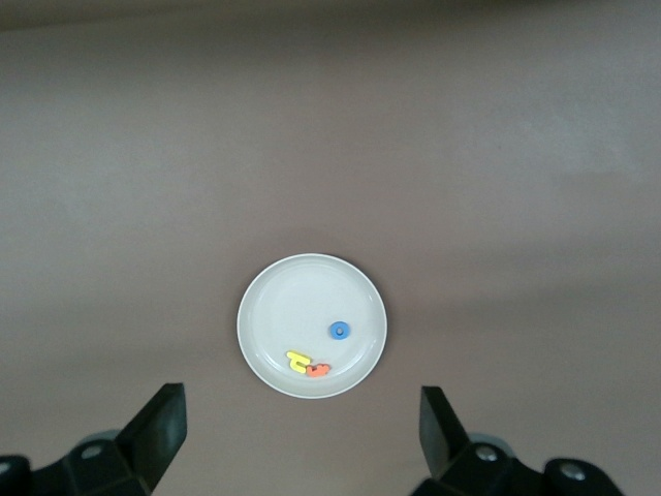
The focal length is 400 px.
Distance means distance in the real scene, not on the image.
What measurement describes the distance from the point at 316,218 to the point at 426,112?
0.652 feet

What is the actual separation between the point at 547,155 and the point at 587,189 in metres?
0.071

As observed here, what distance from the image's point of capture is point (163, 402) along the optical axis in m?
0.131

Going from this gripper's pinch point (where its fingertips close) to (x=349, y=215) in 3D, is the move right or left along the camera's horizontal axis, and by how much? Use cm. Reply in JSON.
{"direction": "right", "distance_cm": 3.3}

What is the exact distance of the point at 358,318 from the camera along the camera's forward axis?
544mm

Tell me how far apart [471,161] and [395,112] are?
0.120 metres

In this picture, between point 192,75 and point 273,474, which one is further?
point 273,474

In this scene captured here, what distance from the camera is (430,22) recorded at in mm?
505

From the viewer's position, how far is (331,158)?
1.720ft

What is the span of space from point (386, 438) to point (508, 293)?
0.267 metres

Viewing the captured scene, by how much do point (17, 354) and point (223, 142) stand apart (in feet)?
1.365

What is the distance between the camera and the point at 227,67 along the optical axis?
1.673 ft

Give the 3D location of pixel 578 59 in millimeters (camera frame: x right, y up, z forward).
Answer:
(318, 246, 511)

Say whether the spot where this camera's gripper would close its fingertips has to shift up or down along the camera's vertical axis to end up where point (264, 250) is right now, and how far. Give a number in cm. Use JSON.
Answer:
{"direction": "up", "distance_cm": 5.9}

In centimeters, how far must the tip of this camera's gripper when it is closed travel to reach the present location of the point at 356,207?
38.8

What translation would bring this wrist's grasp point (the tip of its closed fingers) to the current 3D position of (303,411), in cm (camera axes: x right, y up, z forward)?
(-3.2, -17.0, 40.2)

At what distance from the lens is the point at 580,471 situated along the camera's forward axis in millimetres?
94

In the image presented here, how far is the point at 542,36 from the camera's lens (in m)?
0.508

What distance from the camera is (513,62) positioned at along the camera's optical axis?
0.511 meters

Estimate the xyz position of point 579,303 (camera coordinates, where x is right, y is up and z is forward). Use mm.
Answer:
(341, -74, 548)

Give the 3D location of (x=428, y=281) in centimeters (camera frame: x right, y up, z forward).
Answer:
(12.9, -4.3, 54.4)

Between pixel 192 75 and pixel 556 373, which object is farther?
pixel 556 373

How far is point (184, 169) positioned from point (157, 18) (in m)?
0.192

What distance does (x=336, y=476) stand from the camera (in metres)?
0.577
